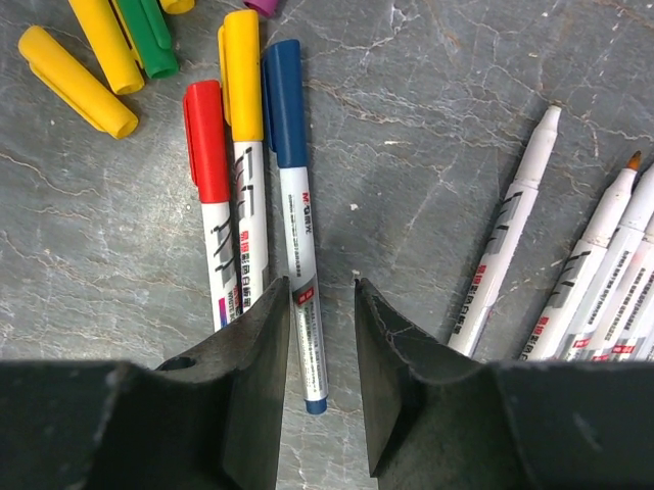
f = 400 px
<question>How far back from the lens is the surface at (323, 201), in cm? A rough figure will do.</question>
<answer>15</answer>
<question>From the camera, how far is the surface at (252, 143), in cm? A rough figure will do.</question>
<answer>14</answer>
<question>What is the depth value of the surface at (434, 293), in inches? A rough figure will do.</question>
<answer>6</answer>
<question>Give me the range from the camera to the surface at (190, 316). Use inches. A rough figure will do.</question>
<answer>6</answer>
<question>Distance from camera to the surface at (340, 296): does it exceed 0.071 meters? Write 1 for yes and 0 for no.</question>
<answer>1</answer>
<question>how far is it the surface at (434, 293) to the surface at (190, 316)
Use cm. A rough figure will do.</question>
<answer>10</answer>
